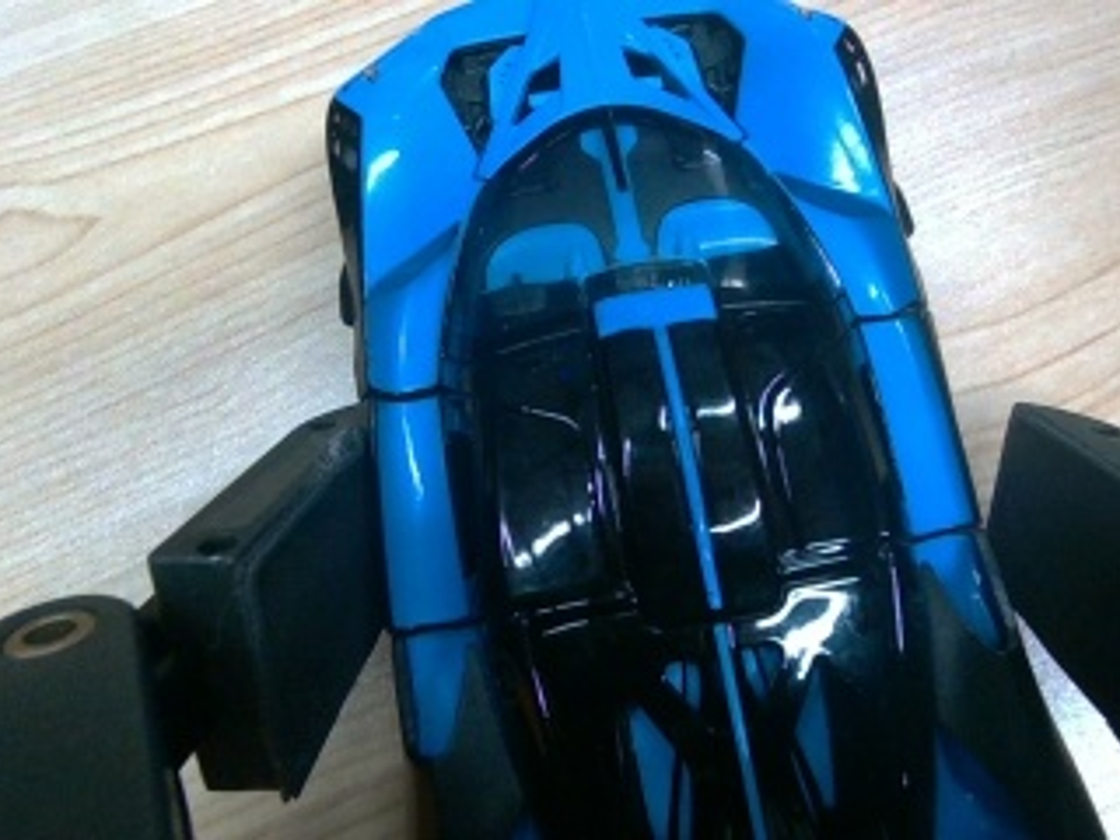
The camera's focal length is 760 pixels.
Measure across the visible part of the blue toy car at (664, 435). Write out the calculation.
True span ≈ 5.9 cm
Edges: (378, 476), (946, 395)
Apparent span = √((946 - 378)² + (476 - 395)²) = 574 px
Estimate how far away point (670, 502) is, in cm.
7.1
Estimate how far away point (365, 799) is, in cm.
9.3
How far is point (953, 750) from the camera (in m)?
0.070
